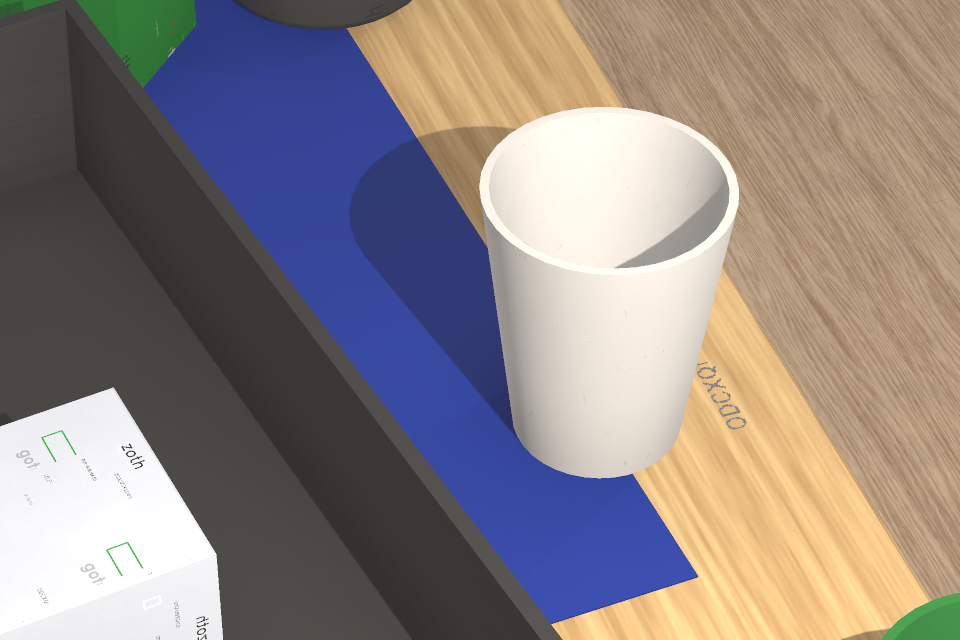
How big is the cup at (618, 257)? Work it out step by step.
Actual span ~ 11.9 cm
Opposite edges: (597, 107), (648, 466)
Span in the image = sqrt((648 - 597)**2 + (466 - 107)**2) = 363 px
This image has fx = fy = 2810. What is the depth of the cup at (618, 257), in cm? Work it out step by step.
Depth = focal length * actual span / span in the image = 2810 * 11.9 / 363 = 92.1 cm
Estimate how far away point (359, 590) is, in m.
0.882
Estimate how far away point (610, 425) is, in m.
0.902
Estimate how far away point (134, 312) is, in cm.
97.5
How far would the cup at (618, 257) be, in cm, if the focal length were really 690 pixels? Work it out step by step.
Depth = focal length * actual span / span in the image = 690 * 11.9 / 363 = 22.6 cm
